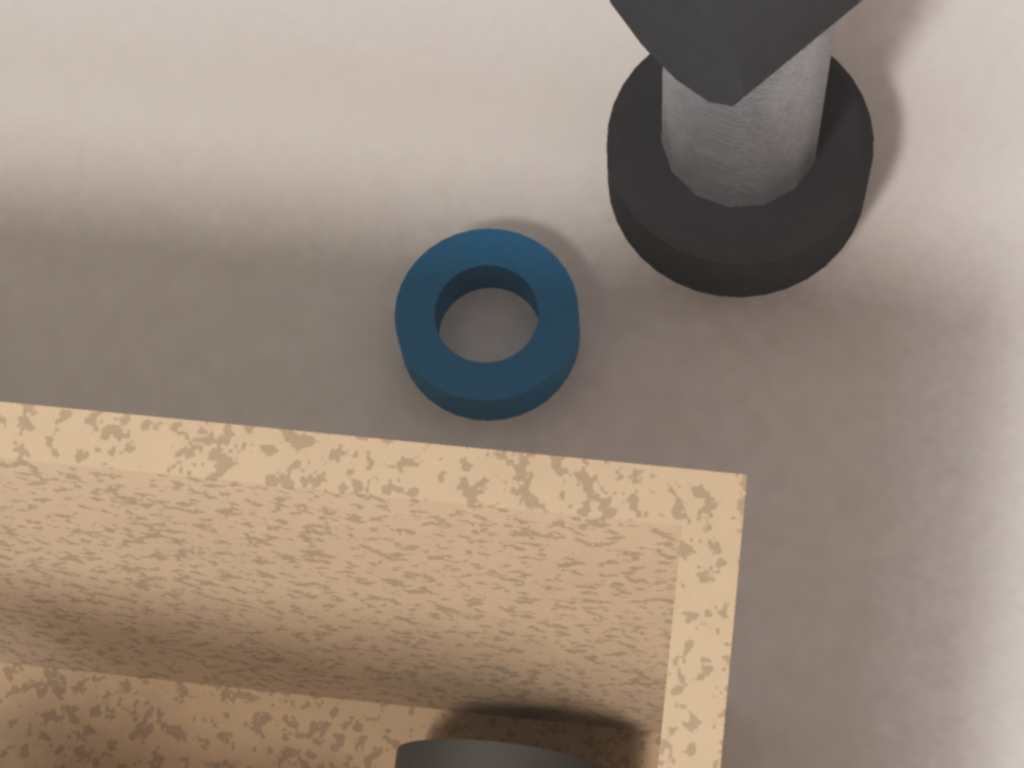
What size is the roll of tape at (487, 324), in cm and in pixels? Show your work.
True size ≈ 5.9 cm
Edge pixels: (478, 229), (496, 419)
Size in the image = √((496 − 478)² + (419 − 229)²) = 191 px
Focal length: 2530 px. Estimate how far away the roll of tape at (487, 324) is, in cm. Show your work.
Depth = focal length × true size / size in the image = 2530 × 5.9 / 191 = 78.2 cm
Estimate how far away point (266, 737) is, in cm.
75.0
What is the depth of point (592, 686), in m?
0.697
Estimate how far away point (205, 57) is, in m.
0.830
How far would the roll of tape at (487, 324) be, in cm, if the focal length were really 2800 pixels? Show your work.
Depth = focal length × true size / size in the image = 2800 × 5.9 / 191 = 86.5 cm
